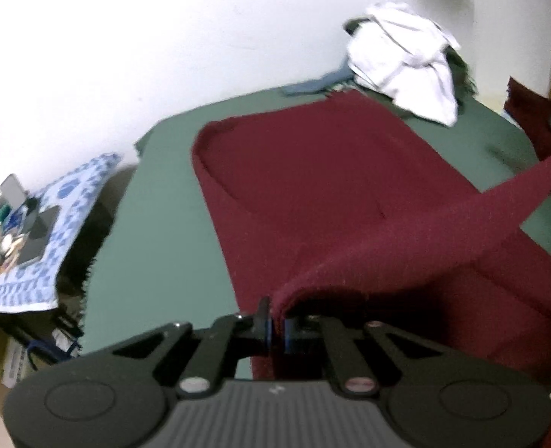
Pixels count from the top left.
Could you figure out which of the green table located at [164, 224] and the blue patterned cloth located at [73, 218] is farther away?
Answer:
The blue patterned cloth.
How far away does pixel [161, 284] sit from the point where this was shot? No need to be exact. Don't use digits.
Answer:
Twenty-nine centimetres.
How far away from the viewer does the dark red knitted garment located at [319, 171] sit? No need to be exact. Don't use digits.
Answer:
Thirty-seven centimetres.
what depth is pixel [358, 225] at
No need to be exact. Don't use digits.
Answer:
Twenty-nine centimetres.
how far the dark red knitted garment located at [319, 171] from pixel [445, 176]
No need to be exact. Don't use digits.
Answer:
Seventeen centimetres.
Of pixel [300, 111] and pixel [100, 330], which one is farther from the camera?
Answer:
Pixel [300, 111].
